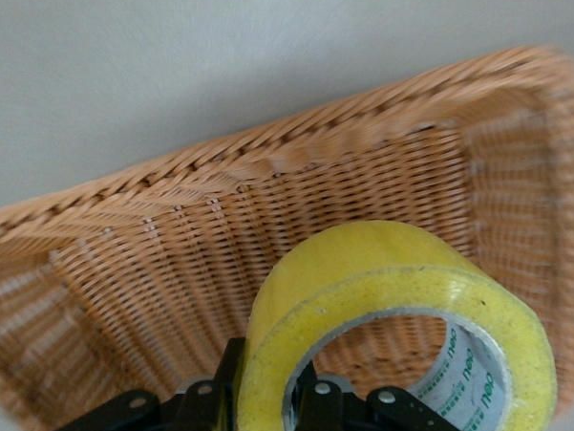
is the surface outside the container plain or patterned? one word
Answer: Plain
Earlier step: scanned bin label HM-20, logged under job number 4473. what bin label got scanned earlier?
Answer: Bin label HM-20
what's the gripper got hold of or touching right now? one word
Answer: Tape
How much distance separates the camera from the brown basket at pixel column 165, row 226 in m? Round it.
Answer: 0.24 metres
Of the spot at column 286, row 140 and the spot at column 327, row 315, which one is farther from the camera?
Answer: the spot at column 286, row 140
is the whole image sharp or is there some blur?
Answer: There's some blur, most noticeable toward the edges.
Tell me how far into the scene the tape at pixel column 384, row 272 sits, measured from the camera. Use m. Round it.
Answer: 0.11 metres
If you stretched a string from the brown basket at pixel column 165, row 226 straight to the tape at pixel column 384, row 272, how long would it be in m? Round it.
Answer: 0.17 metres
